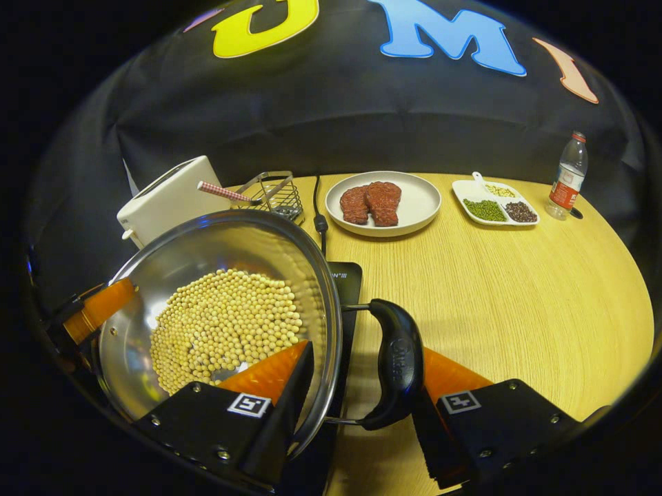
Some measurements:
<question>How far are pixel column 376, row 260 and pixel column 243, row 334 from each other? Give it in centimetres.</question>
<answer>20.4 cm</answer>
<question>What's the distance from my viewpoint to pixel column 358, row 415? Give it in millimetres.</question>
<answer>148 mm</answer>
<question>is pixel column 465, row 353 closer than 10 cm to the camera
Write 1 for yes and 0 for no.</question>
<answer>0</answer>
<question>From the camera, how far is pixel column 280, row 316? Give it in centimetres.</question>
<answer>17.9 cm</answer>
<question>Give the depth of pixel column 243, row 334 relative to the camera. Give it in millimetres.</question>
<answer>171 mm</answer>
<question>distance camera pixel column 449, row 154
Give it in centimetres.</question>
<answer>41.1 cm</answer>
